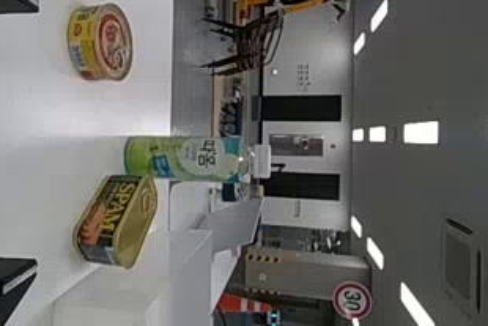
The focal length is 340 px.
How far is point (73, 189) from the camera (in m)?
0.332
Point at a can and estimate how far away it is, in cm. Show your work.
Position in the image: (118, 214)
Opposite edges: (98, 262), (133, 176)
Apparent size = √((133 − 98)² + (262 − 176)²) = 93 px
Actual size ≈ 9.4 cm
Depth = focal length × actual size ÷ apparent size = 340 × 9.4 ÷ 93 = 34.4 cm
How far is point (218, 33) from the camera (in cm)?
450.7
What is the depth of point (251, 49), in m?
3.696
